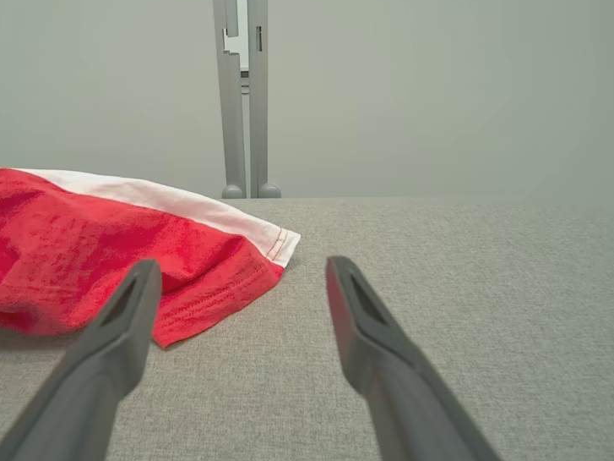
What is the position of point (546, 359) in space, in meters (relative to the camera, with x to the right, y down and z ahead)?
(0.140, 0.077, 0.273)

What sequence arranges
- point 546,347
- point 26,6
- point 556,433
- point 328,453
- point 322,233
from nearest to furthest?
point 328,453, point 556,433, point 546,347, point 322,233, point 26,6

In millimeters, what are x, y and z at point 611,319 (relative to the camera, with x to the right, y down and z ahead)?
(199, 59, 311)

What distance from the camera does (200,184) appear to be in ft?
2.49

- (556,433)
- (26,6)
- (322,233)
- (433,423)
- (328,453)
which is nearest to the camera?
(433,423)

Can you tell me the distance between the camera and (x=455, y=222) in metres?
0.42

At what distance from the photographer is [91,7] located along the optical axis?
597mm

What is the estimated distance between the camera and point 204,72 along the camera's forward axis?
66.4 cm

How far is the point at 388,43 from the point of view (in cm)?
67.1

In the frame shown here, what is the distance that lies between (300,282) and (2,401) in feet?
0.68

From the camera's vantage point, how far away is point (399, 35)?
0.67m

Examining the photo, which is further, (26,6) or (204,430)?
(26,6)

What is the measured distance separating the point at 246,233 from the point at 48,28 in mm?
571

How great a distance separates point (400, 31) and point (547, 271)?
17.86 inches

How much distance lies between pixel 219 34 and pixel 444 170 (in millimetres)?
444

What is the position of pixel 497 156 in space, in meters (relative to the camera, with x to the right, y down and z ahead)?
(0.317, -0.123, 0.773)

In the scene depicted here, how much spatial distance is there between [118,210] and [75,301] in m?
0.06

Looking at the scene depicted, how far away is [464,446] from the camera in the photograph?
0.07 meters

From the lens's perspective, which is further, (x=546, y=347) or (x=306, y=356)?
(x=546, y=347)

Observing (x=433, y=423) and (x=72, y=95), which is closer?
(x=433, y=423)

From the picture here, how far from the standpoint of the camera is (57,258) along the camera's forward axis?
0.23 m

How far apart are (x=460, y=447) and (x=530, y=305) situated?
280 mm

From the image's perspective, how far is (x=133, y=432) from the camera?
0.655 feet
